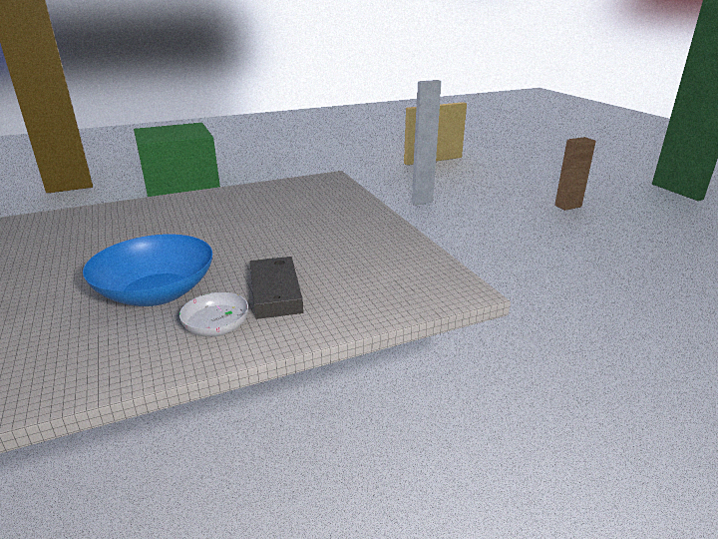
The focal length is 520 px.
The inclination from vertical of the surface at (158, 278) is 89°.
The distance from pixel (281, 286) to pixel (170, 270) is 231 millimetres.
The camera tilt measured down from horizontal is 29°.
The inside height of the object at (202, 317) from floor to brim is 19 millimetres.
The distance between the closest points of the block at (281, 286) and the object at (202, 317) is 9 millimetres.
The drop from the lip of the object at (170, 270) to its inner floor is 55 millimetres.
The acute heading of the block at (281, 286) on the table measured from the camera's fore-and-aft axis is 13°.
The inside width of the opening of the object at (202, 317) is 97 millimetres.
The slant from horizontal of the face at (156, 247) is 57°.
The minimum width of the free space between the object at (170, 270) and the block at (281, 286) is 64 millimetres.
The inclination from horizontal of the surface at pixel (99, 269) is 57°.
